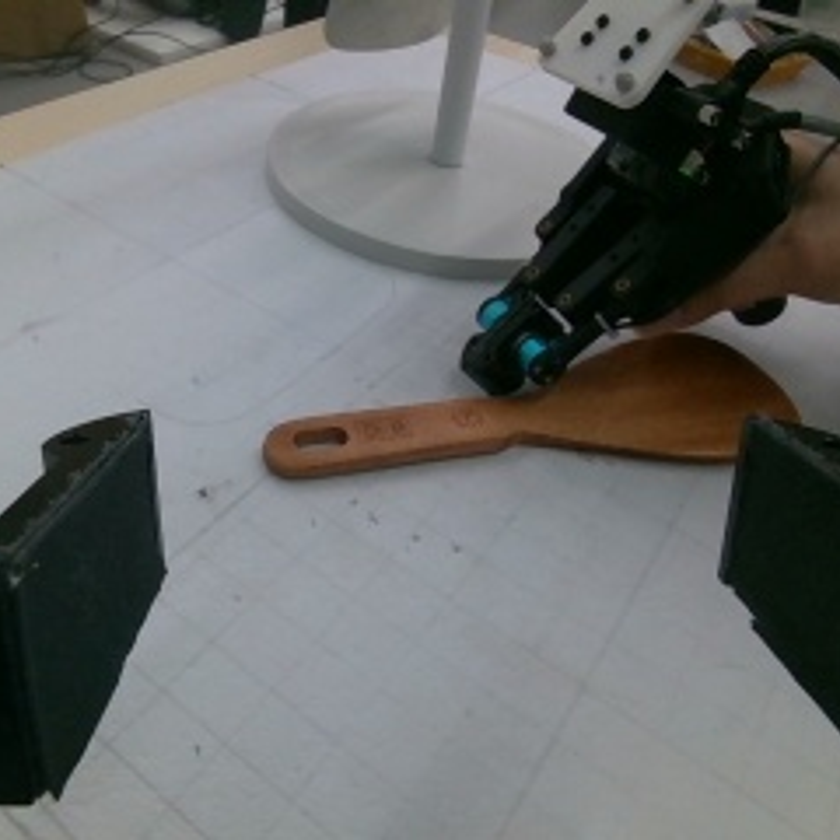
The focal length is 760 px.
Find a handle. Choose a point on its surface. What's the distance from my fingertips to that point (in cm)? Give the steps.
Where the fingertips would meet: at (436, 461), depth ≈ 11.2 cm
Handle: at (334, 446), depth ≈ 27.8 cm
Forward = object depth - fingertip depth = 27.8 - 11.2 = 16.6 cm
Right of the fingertips ≈ -2.1 cm
Down from the fingertips ≈ 0.4 cm
Total distance = sqrt(forward^2 + right^2 + down^2) = sqrt(16.6^2 + (-2.1)^2 + 0.4^2) = 16.7 cm
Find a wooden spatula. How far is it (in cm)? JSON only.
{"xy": [659, 397], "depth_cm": 31.8}
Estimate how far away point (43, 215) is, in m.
0.378
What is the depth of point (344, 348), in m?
0.327
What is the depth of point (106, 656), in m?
0.081
